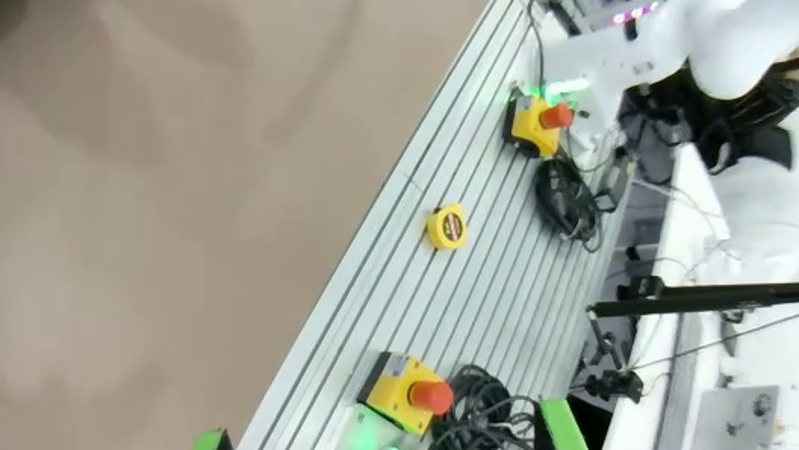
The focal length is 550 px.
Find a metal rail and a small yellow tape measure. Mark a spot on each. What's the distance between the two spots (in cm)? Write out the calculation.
Metal rail: at (450, 308), depth ≈ 76.7 cm
Small yellow tape measure: at (447, 225), depth ≈ 74.6 cm
Offset across the image ≈ 11.5 cm
Depth offset = 76.7 − 74.6 = 2.1 cm
Total distance = √(offset across the image² + depth offset²) = √(11.5² + 2.1²) = 11.7 cm
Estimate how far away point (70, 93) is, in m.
0.340
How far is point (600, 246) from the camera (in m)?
1.016
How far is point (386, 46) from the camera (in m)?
0.530
